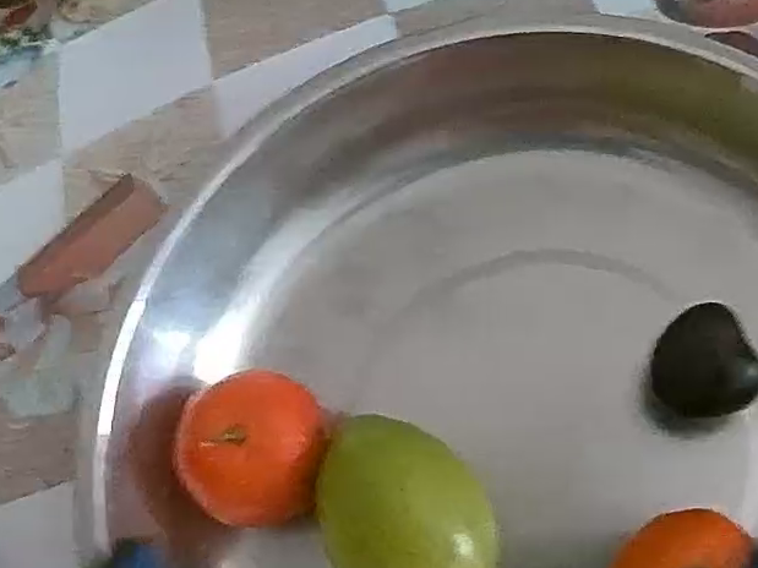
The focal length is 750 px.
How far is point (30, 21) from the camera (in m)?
0.278
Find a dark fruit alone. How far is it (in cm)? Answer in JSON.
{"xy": [705, 362], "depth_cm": 16.6}
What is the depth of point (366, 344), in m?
0.205
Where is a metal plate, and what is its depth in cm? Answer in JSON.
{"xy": [570, 137], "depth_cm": 20.8}
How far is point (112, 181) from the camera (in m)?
0.238
